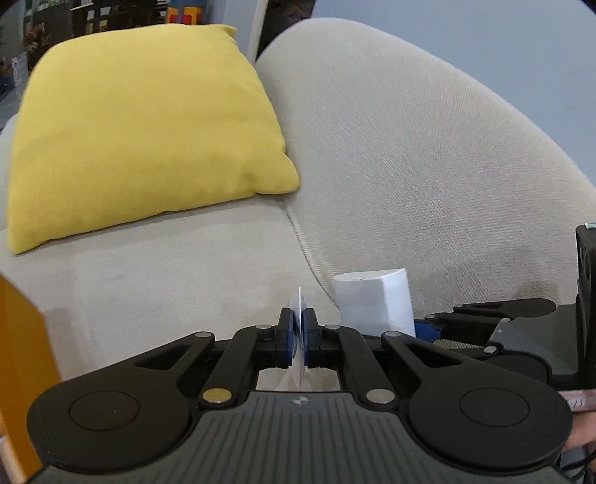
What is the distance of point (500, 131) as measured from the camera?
0.602 ft

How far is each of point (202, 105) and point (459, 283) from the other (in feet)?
1.16

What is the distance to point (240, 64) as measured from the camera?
0.35 metres

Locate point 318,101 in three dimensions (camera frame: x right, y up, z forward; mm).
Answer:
(27, 201, 353)

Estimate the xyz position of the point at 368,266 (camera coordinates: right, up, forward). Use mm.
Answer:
(76, -24, 294)

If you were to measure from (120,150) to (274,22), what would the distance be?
9.408 feet

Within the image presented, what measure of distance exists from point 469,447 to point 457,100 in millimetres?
286

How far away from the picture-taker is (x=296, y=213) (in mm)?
383

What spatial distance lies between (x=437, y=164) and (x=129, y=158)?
33.4 centimetres

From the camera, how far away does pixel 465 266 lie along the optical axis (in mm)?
211

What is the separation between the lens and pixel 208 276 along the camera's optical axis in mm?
281

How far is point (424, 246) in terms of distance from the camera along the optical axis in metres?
0.24

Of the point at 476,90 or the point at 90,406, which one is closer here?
the point at 90,406

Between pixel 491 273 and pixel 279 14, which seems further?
pixel 279 14

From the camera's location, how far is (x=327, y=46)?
1.156 feet

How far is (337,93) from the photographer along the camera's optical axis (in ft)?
1.08

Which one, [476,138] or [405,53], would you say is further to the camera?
[405,53]
